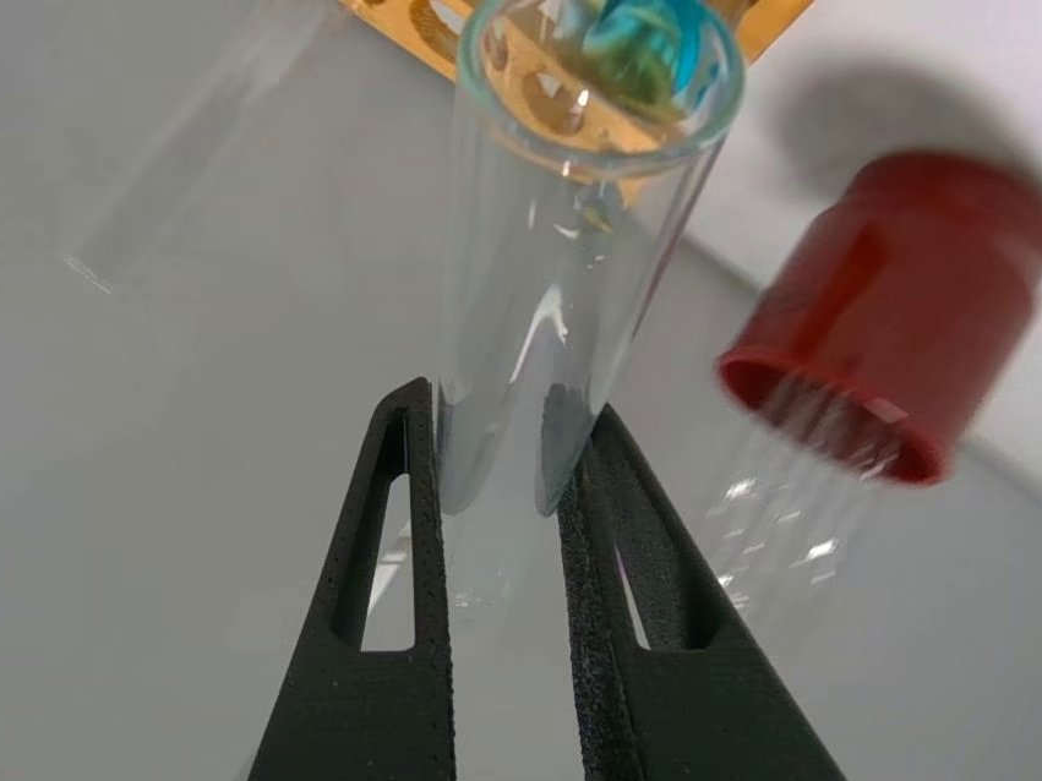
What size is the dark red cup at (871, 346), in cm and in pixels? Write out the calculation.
True span ≈ 11.2 cm
Edges: (813, 450), (978, 159)
Span in the image = √((978 − 813)² + (450 − 159)²) = 335 px
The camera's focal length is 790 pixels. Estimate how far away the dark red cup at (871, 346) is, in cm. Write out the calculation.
Distance = focal length × true span / span in the image = 790 × 11.2 / 335 = 26.4 cm
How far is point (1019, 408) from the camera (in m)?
0.369
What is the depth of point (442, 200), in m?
0.411
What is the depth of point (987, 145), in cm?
24.3
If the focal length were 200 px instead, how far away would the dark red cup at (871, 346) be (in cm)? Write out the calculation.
Distance = focal length × true span / span in the image = 200 × 11.2 / 335 = 6.7 cm
